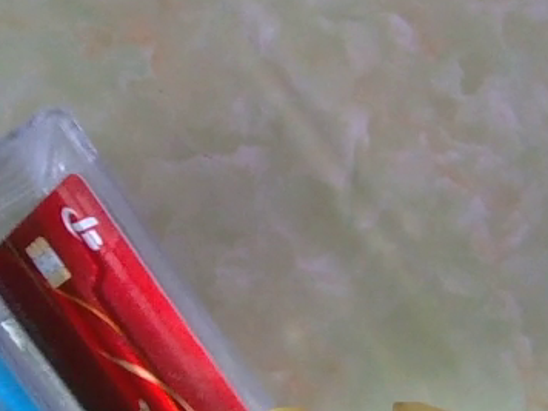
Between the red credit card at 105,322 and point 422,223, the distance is 10 cm.
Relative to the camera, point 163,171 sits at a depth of 18 cm.
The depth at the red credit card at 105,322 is 13 cm.
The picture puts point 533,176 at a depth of 19 cm.
